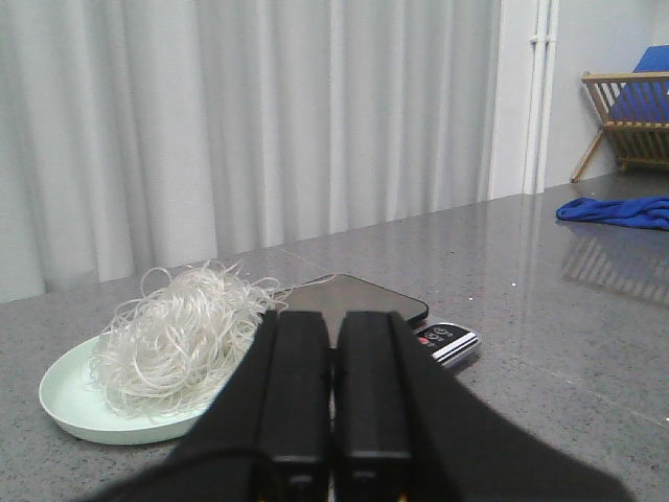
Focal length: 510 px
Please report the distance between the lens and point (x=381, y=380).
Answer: 9.2 cm, roughly.
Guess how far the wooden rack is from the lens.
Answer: Around 137.8 cm.
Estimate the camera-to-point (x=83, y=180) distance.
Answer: 67.8 cm or so.
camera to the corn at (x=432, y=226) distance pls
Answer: I can't find the corn in this picture.
